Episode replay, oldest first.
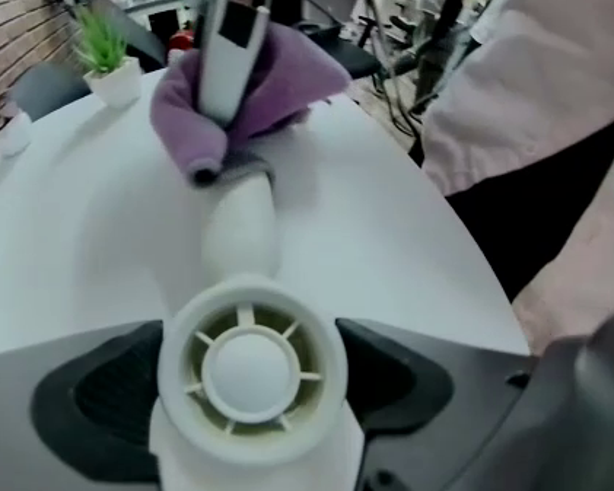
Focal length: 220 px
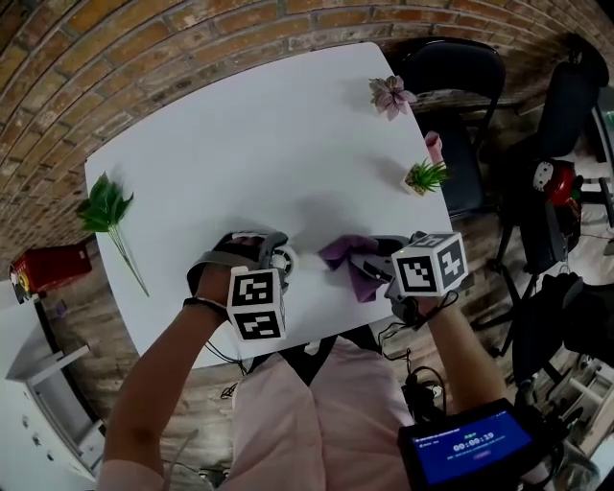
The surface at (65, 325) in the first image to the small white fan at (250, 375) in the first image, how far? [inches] 5.1 inches.
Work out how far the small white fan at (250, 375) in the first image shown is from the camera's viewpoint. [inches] 2.9 inches.
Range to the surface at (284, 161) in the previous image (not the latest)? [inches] 6.5 inches.
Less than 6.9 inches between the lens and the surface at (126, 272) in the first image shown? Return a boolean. True
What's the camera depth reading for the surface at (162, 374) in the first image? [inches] 2.6 inches.
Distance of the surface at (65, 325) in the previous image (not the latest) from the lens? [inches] 3.3 inches.
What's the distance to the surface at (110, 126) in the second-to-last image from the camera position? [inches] 5.8 inches.
